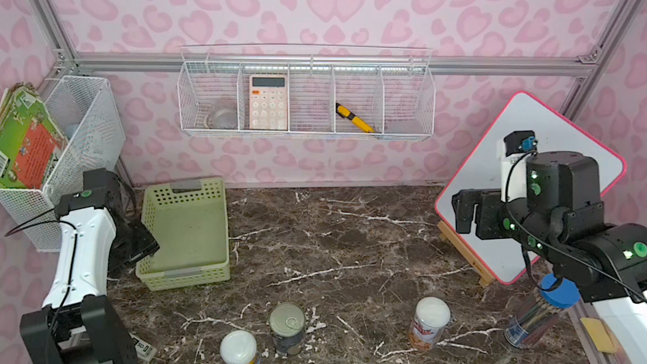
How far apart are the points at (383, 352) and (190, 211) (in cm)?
63.8
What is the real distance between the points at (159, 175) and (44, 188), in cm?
55.8
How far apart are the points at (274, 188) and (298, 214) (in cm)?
12.9
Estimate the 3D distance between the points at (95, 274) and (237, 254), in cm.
56.4
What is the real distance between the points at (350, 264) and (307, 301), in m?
0.150
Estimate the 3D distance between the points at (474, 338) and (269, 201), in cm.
63.4
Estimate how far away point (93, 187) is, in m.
0.714
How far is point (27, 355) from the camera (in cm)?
46.9
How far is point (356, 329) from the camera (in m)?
0.945
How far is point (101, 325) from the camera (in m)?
0.483
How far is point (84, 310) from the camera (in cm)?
48.6
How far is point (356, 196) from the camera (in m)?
1.210
